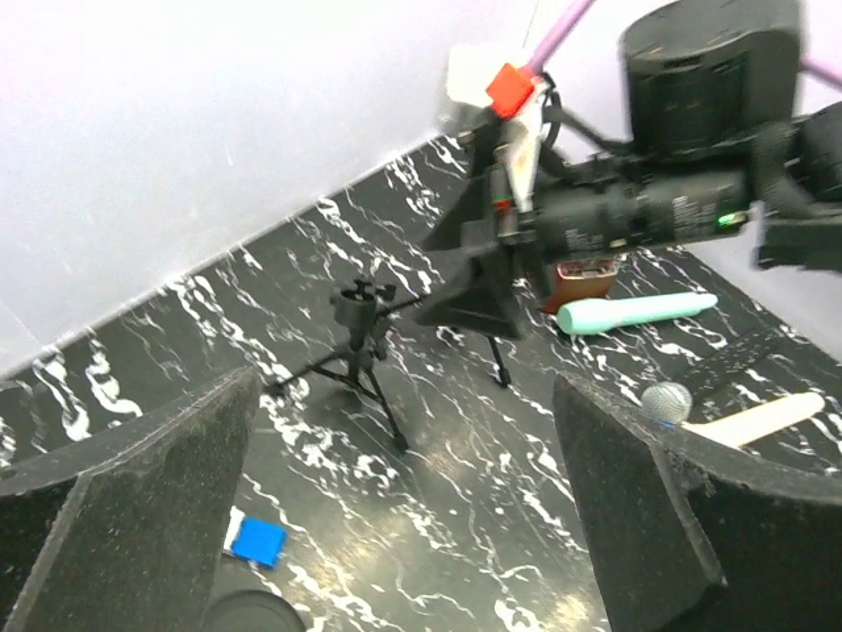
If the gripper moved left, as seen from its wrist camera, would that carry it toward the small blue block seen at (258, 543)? yes
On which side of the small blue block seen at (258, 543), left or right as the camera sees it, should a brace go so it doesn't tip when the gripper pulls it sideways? right
